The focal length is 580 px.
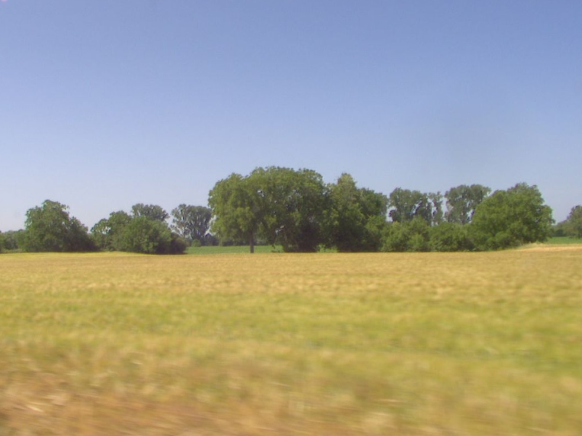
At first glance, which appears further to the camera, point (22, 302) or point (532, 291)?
point (532, 291)

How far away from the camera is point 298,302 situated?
14768mm

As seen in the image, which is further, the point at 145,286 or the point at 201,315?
the point at 145,286

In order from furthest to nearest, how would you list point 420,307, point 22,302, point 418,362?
point 22,302
point 420,307
point 418,362

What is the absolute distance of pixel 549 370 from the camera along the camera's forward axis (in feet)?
25.3

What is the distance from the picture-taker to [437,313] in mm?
12307

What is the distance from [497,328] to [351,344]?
8.17 feet

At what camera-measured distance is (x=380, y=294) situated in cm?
1530

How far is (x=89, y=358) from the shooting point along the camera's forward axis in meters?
6.95

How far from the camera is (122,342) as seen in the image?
829 centimetres

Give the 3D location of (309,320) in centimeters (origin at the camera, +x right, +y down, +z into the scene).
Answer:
(34, 192, 1132)

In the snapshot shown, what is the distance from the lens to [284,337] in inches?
391

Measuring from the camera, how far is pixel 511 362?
7970 millimetres

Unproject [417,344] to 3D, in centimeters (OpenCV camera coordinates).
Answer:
(189, 186, 906)

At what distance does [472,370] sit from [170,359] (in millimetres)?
3622

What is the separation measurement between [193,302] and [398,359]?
27.0ft

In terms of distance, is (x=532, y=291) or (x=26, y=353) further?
(x=532, y=291)

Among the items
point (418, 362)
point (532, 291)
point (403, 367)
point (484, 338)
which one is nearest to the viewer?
point (403, 367)

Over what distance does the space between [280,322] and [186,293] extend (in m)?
6.03

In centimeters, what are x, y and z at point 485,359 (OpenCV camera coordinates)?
(258, 185, 819)

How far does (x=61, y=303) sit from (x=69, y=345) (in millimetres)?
7087

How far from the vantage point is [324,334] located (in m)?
9.79

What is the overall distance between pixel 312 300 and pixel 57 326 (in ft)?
21.5
